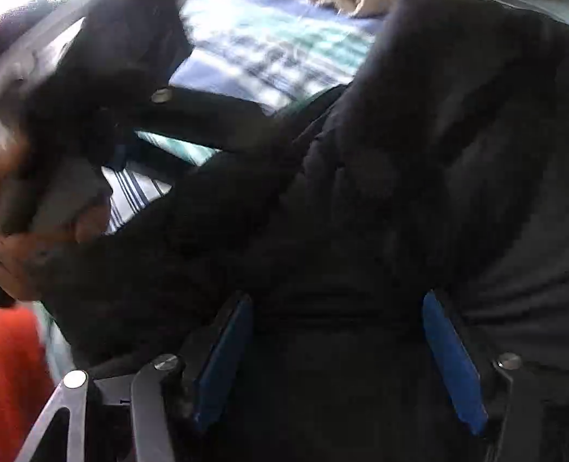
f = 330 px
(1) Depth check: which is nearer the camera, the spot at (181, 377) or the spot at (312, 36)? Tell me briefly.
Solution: I'd say the spot at (181, 377).
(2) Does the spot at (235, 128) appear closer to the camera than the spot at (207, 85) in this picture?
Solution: yes
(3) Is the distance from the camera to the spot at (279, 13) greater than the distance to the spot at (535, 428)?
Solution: yes
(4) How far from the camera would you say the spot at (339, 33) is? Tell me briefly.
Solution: Depth: 39.1cm.
